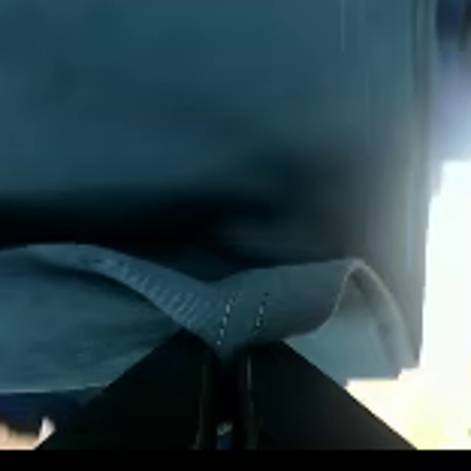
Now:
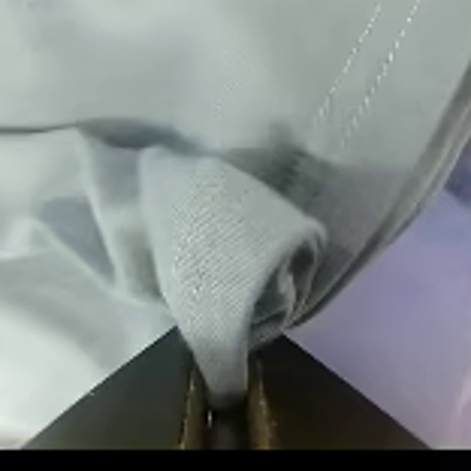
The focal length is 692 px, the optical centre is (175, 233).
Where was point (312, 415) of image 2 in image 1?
on the gripper
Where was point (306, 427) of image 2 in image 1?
on the gripper
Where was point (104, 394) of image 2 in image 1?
on the gripper
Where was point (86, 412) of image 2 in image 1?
on the gripper
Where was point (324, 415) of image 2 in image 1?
on the gripper
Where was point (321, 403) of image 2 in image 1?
on the gripper
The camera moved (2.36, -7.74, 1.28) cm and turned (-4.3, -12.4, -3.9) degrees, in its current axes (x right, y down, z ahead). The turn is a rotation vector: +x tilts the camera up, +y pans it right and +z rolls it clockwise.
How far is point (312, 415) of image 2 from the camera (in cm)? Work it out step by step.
In image 1: it moves with the camera, so can't triangulate
Depth by eye ≈ 11.1 cm
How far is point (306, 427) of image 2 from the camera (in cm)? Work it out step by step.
In image 1: it moves with the camera, so can't triangulate
Depth by eye ≈ 10.7 cm
